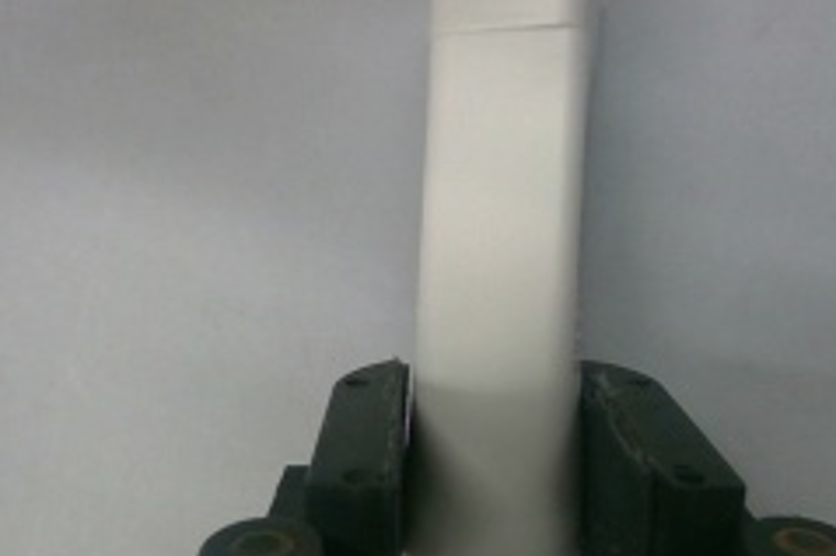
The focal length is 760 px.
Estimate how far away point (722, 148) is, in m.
0.099
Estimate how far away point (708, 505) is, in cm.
6.8
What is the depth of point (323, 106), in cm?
11.7
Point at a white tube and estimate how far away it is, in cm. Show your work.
Location: (498, 312)
Edge pixels: (419, 315), (577, 316)
Span in pixels = √((577 − 419)² + (316 − 315)²) = 158 px
Real span ≈ 1.6 cm
Depth = focal length × real span / span in pixels = 760 × 1.6 / 158 = 7.7 cm
